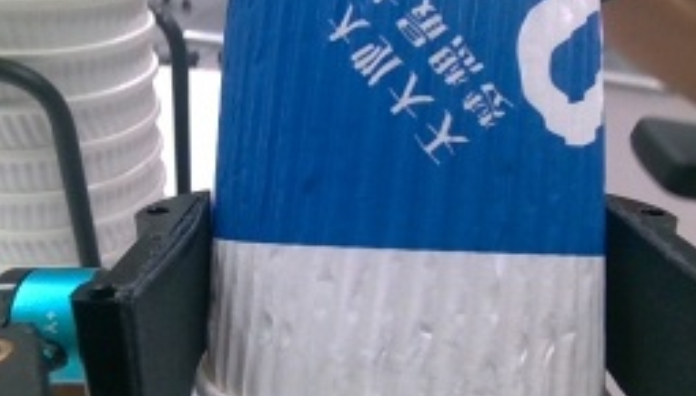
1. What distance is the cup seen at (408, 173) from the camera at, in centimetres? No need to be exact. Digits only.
8
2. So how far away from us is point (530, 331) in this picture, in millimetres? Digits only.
74
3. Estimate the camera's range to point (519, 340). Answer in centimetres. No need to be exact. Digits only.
7
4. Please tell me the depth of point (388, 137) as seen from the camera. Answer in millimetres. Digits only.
76
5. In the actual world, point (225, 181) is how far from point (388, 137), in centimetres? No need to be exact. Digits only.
3
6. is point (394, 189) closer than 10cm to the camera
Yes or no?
Yes.
